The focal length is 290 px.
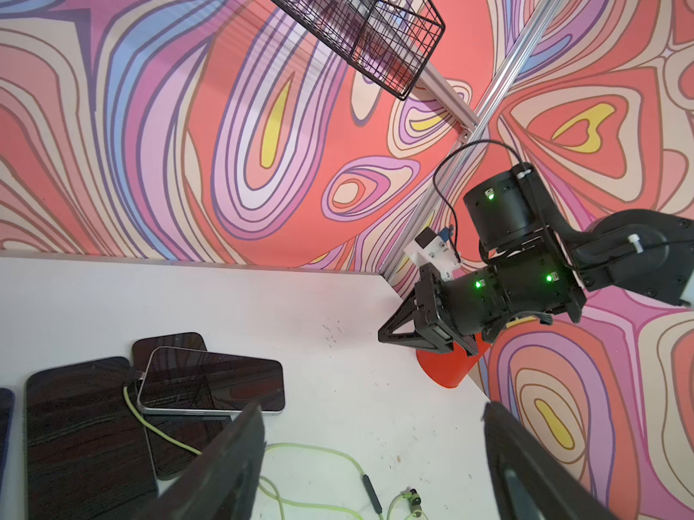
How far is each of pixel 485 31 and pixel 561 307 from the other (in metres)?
0.61

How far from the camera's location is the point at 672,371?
43.3 cm

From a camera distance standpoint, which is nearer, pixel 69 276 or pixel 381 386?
pixel 69 276

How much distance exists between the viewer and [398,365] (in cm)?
54.7

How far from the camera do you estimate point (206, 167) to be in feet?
1.56

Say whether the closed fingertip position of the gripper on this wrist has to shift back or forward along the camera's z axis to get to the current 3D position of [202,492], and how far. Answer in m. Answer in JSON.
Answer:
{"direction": "back", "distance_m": 0.030}

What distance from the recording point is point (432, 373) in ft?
1.83

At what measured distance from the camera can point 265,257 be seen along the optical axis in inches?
24.69

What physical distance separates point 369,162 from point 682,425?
2.297 ft

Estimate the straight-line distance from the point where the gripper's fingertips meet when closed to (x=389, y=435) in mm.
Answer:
369

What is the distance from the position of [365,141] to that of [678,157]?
55.7 centimetres

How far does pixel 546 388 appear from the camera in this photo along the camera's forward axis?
1.863ft

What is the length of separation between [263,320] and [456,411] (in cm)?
37.1

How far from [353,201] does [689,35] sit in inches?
26.21

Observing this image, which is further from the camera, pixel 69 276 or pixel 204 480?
pixel 69 276

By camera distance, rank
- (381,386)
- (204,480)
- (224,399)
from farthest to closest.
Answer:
1. (381,386)
2. (224,399)
3. (204,480)

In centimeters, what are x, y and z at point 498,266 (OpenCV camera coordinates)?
(14.7, 0.6, 27.0)

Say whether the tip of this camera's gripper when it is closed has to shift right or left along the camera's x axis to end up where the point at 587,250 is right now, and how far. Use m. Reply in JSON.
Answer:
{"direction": "right", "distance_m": 0.185}

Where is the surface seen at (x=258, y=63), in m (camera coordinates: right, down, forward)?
(-0.127, -0.268, 0.431)

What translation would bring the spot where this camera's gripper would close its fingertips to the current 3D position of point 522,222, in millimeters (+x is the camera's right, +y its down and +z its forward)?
(153, -81, 157)

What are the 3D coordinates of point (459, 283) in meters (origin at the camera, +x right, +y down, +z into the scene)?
(0.120, 0.023, 0.298)

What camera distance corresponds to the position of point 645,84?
0.48 metres

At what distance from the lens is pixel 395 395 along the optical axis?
481 mm

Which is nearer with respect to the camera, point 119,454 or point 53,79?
point 119,454

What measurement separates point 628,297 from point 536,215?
1.371 feet

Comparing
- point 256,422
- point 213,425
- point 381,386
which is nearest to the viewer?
point 256,422

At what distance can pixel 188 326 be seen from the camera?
410 millimetres
